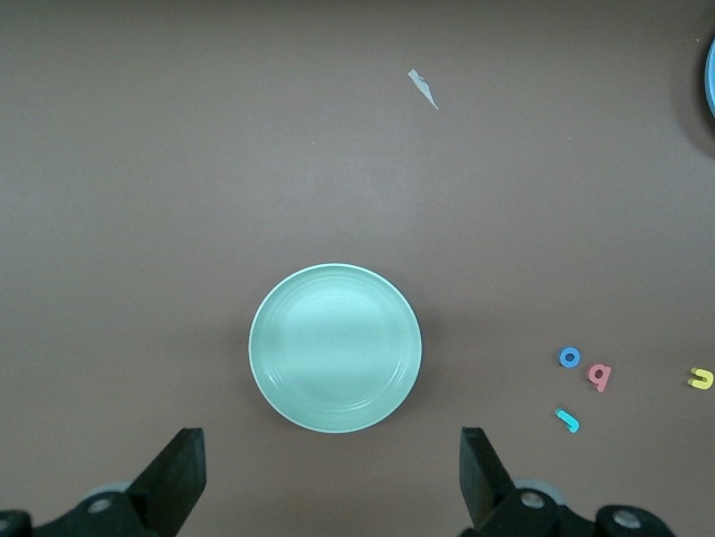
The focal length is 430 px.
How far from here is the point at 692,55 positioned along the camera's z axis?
1.638 feet

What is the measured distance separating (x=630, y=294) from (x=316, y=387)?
39.6cm

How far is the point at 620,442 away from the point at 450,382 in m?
0.229

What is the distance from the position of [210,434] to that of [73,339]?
0.656 feet

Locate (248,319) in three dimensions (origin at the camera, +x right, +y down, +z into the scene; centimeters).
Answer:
(-13.4, 5.5, 51.7)

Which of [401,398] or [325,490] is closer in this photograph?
[401,398]

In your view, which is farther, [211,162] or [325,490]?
[325,490]

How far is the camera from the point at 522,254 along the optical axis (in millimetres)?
515

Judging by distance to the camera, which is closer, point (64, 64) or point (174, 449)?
point (174, 449)

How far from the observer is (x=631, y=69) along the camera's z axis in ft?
1.640

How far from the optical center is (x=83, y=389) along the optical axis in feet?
1.705

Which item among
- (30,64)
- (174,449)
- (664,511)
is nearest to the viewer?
(174,449)

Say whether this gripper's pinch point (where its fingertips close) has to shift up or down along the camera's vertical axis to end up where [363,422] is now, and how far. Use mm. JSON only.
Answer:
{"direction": "down", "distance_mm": 111}

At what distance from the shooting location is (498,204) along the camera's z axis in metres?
0.510

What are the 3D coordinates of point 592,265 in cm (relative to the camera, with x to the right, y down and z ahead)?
(27.9, -0.9, 51.8)

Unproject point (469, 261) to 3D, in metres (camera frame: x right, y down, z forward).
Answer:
(0.129, -0.014, 0.515)

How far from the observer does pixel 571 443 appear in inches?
21.03

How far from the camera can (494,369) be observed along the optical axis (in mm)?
525

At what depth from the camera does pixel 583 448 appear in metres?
0.535

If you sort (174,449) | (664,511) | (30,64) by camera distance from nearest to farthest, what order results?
1. (174,449)
2. (30,64)
3. (664,511)

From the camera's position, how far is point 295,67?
1.621 feet

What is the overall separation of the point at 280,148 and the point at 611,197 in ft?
1.296

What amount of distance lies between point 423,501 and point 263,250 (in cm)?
36.8

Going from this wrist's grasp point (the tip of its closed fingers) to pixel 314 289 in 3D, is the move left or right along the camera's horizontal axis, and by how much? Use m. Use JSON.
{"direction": "left", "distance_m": 0.044}

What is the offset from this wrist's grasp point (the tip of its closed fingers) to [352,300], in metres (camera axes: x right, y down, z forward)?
(0.000, -0.030, 0.348)

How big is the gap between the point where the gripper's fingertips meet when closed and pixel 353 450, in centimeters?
39.7

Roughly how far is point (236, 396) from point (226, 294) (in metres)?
0.124
